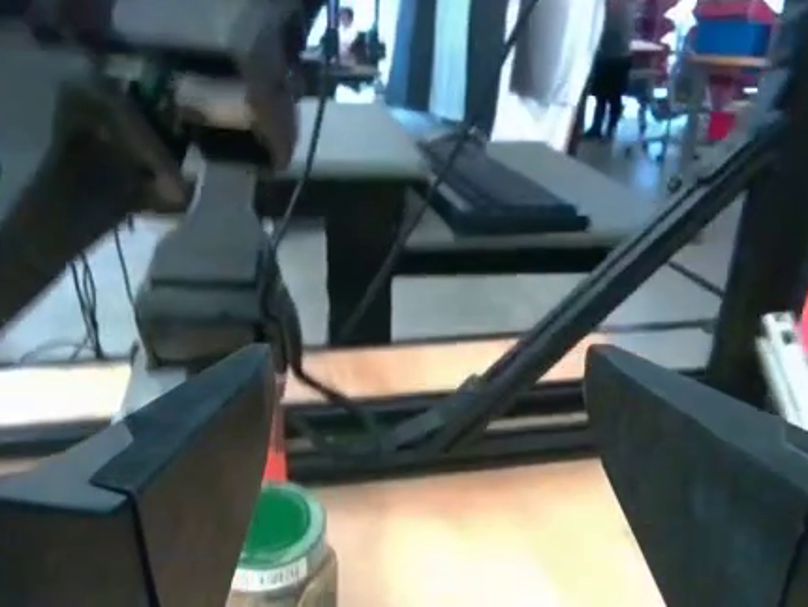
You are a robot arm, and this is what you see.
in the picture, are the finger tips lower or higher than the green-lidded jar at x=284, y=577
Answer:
higher
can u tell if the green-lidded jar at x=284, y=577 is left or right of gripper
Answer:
left
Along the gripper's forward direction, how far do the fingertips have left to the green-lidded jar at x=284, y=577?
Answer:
66 mm
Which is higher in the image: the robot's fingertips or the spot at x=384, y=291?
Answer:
the spot at x=384, y=291
